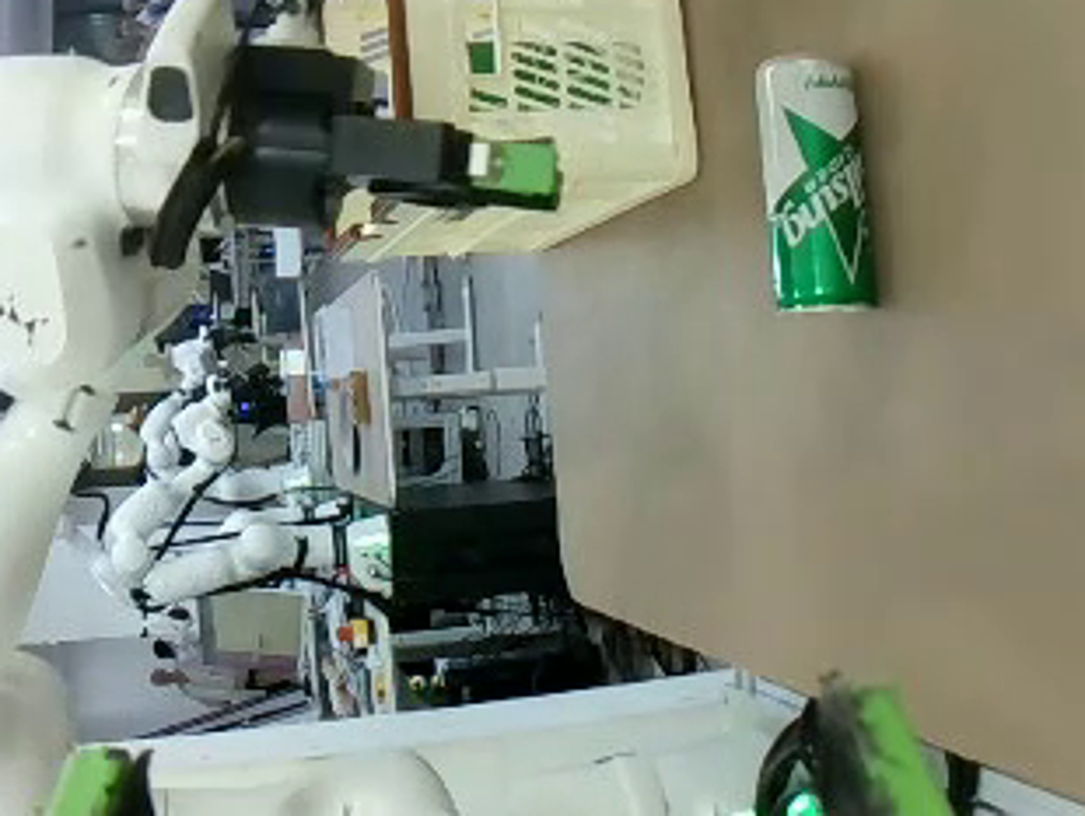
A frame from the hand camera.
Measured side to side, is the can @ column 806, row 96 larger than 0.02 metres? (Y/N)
Y
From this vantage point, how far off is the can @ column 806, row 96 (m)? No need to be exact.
It's about 0.62 metres away.
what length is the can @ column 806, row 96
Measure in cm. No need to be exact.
Somewhere around 13 centimetres.
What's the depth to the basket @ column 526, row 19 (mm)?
Approximately 800 millimetres.
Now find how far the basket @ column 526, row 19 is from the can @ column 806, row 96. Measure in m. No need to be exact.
About 0.25 metres apart.
